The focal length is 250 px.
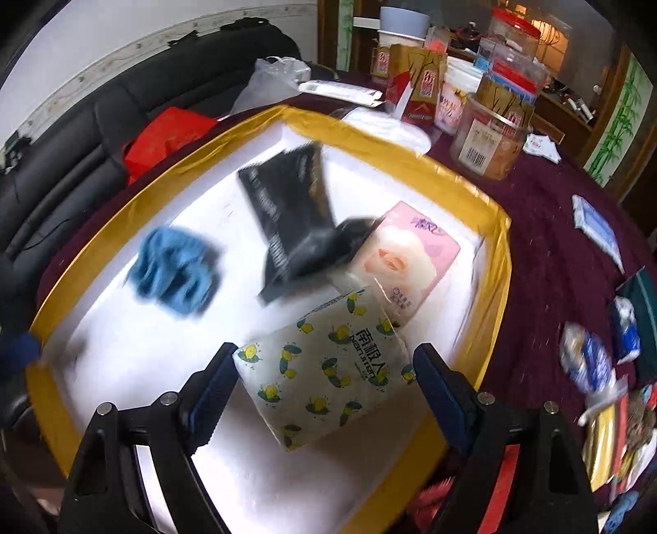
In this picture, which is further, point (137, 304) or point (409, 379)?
point (137, 304)

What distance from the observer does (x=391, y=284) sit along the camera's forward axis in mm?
133

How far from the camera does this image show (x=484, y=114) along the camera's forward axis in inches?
6.97

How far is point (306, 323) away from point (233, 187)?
0.468 ft

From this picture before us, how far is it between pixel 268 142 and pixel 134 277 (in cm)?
16.8

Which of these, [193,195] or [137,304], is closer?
[137,304]

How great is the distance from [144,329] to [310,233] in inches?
4.91

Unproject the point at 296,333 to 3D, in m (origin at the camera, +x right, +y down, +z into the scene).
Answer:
(-0.014, 0.025, 0.108)

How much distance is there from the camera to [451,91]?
0.761ft

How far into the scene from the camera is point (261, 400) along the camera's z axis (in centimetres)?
9.6

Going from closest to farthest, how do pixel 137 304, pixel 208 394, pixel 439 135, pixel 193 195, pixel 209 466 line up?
pixel 208 394 → pixel 209 466 → pixel 137 304 → pixel 193 195 → pixel 439 135

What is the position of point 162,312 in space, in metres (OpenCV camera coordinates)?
(-0.108, 0.024, 0.138)

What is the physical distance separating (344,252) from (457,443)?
0.350ft

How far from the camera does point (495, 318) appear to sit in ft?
0.361

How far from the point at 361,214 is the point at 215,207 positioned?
114 mm

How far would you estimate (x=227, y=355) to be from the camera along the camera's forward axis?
0.100m

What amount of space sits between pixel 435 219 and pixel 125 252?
0.797ft

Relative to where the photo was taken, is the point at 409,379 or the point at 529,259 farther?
the point at 529,259

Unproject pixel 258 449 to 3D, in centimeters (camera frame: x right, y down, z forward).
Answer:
(-3.6, 9.1, 10.7)

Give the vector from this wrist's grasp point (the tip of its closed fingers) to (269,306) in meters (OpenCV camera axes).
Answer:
(-0.036, -0.019, 0.017)

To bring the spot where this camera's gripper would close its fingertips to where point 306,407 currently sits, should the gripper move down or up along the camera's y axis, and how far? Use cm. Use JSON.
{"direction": "down", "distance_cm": 1.9}

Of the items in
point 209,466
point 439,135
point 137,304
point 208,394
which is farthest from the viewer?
point 439,135

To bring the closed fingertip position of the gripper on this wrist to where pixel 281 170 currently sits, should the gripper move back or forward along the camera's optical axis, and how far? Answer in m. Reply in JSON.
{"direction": "forward", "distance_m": 0.028}

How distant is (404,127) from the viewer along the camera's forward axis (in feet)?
0.891

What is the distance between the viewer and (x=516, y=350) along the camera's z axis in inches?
5.48

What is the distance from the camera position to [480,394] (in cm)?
7.1

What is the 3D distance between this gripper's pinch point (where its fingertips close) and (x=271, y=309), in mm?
41
